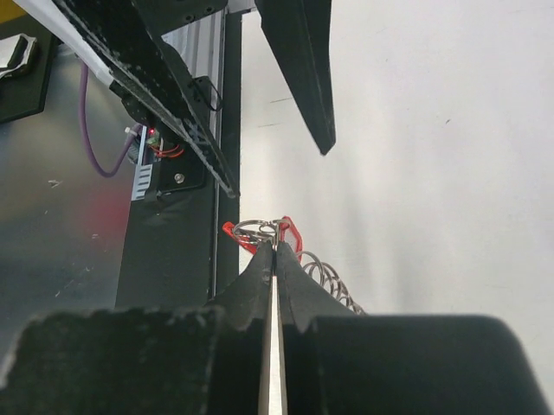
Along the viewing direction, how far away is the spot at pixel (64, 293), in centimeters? 45.8 centimeters
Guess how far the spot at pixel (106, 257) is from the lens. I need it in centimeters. 46.4 centimeters
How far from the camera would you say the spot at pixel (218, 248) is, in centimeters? 42.8 centimeters
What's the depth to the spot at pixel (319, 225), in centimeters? 40.5 centimeters
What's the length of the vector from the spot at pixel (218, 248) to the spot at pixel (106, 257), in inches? 6.5 inches
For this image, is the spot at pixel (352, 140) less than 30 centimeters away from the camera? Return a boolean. false
